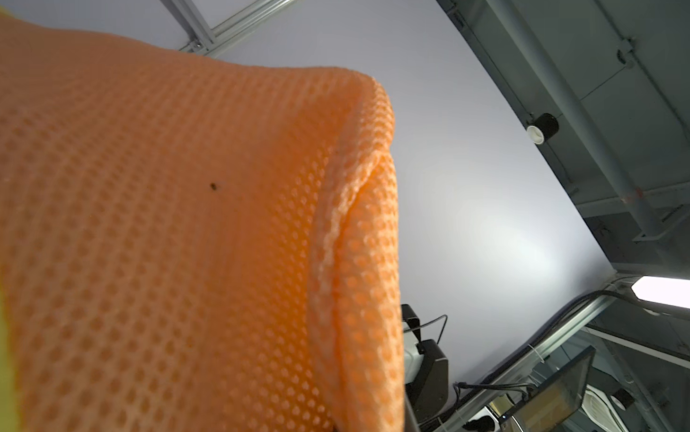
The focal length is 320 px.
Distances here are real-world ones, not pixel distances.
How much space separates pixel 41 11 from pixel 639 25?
337.7cm

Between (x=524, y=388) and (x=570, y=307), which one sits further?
(x=570, y=307)

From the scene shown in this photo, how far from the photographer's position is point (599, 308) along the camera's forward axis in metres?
0.724

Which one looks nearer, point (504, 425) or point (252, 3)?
point (504, 425)

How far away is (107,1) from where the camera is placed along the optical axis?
610 mm

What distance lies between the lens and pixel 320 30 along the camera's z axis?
81.3 cm

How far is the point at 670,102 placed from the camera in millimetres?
2332

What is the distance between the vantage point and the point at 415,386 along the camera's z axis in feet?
1.208

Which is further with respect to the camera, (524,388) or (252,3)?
(252,3)

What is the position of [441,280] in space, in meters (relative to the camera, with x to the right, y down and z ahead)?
(0.236, 0.147, 0.758)

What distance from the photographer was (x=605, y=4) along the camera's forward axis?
242.3 centimetres

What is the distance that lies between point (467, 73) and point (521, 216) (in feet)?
1.200

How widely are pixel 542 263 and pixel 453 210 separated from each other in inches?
9.96

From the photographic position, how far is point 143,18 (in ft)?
2.210

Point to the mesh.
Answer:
(366,288)

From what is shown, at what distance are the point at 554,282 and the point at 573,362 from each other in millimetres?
228

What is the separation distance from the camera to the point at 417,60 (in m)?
0.805

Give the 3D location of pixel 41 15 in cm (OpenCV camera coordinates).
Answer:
(-49.8, -30.8, 57.1)
